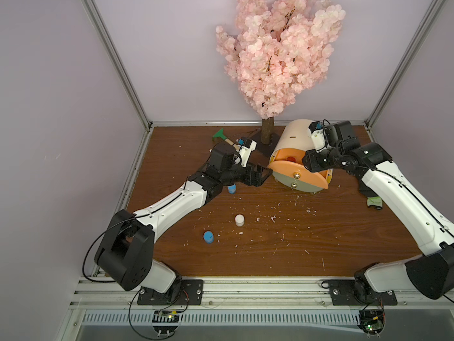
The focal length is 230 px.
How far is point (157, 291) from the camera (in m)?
0.617
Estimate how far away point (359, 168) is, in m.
0.519
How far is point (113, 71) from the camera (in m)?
0.986
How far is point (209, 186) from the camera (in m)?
0.611
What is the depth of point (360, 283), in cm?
65.5
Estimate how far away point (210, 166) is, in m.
0.661
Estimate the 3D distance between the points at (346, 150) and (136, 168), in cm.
92.5
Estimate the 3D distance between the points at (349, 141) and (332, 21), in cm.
31.9
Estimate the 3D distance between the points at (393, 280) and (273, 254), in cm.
37.6
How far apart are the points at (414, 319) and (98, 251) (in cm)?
88.9
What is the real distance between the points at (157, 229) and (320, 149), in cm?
46.7
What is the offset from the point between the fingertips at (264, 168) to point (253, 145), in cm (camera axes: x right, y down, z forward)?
-4.3, -8.2, -6.6
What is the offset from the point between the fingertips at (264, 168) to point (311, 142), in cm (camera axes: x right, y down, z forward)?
13.2, -8.9, -10.5
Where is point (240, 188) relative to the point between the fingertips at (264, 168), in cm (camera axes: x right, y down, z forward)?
-8.6, 10.1, 16.5
